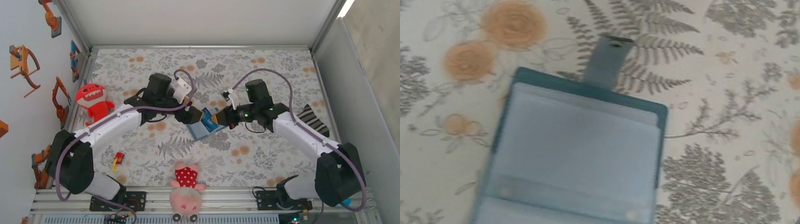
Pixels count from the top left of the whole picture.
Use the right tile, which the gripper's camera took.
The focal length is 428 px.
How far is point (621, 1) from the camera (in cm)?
32.7
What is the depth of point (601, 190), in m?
0.25
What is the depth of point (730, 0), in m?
0.37
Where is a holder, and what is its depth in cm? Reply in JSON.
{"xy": [569, 213], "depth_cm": 24.1}
